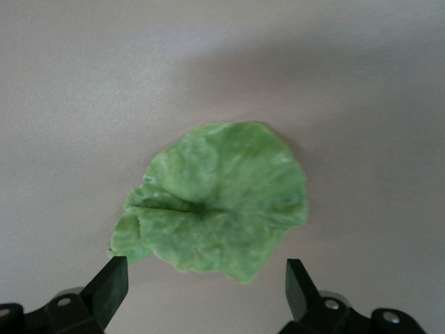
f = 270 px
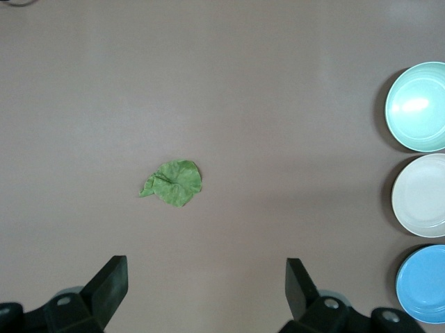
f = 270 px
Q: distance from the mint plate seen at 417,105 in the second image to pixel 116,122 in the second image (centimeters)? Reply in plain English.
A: Roughly 69.5 cm.
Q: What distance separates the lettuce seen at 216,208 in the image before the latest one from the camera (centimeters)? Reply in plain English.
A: Estimated at 18.4 cm.
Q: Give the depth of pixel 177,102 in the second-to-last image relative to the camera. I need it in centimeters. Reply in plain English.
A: The camera is 17.1 cm from pixel 177,102 in the second-to-last image.
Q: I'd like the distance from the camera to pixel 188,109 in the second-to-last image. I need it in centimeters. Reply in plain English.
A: Around 17.2 cm.
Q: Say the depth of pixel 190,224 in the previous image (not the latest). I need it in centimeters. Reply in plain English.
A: I'd estimate 18.1 cm.
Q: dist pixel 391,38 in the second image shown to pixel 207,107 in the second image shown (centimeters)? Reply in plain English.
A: Best guess: 45.1 cm.
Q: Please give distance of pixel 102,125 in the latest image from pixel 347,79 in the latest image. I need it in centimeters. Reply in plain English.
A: That's roughly 57.8 cm.
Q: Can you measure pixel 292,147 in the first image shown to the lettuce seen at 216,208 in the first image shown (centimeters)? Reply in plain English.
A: ~6.5 cm
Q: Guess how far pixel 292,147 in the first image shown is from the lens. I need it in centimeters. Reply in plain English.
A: 17.7 cm.
